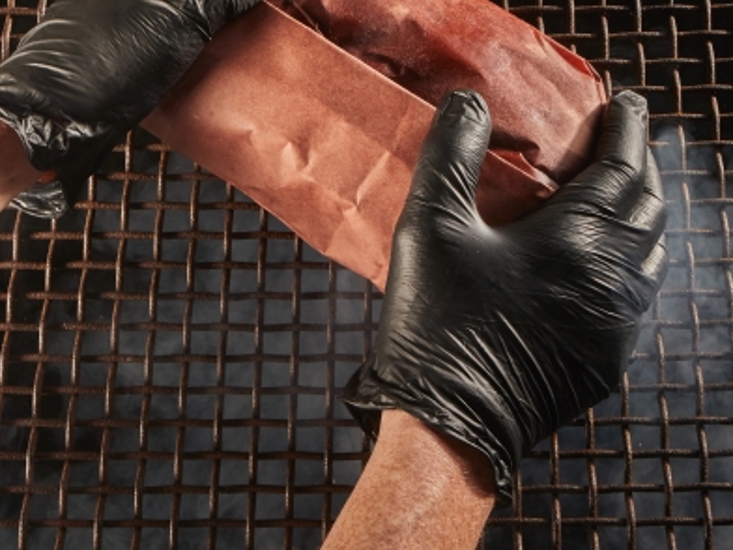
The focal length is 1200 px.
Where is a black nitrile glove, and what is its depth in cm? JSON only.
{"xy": [515, 290], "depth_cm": 57.1}
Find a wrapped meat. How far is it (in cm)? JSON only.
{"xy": [371, 86], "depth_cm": 57.9}
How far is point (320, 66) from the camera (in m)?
0.58
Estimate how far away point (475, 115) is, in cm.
56.3
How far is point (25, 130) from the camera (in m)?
0.59
